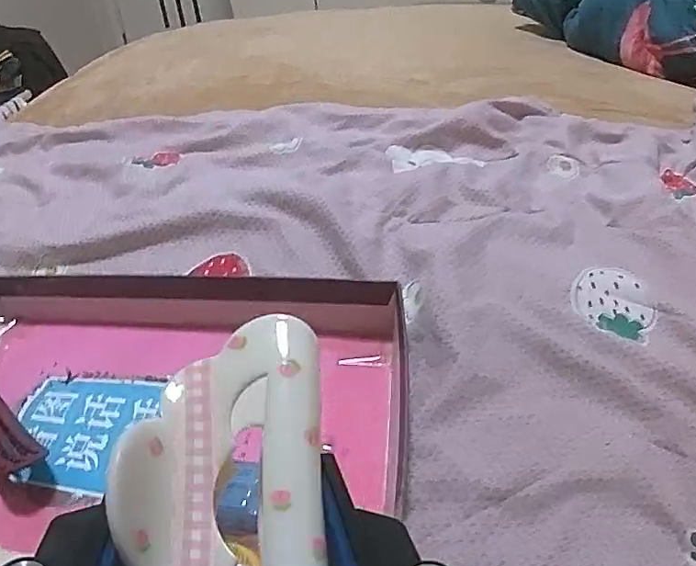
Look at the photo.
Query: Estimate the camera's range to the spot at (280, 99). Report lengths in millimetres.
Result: Somewhere near 794 mm.
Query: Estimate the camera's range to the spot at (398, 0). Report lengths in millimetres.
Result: Somewhere near 2399 mm.
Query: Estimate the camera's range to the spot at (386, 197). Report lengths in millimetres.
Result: Somewhere near 468 mm.
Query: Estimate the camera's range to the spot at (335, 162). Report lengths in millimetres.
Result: Somewhere near 540 mm.
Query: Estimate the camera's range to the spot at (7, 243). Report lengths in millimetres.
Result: Somewhere near 446 mm.
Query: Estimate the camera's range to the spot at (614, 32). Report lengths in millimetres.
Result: Somewhere near 954 mm.
